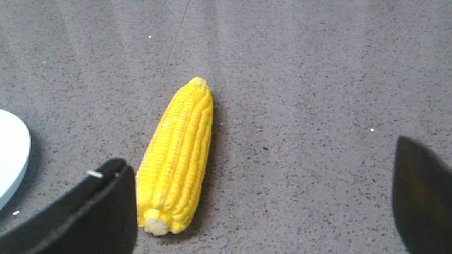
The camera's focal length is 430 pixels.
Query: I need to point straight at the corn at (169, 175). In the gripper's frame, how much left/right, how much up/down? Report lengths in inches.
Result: 3 in to the left, 5 in down.
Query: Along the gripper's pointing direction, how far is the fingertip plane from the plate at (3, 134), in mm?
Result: 272 mm.
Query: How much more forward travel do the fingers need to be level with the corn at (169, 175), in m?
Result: 0.18 m.
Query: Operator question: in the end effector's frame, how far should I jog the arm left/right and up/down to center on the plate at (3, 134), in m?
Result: 0.25 m to the left, 0.14 m down.
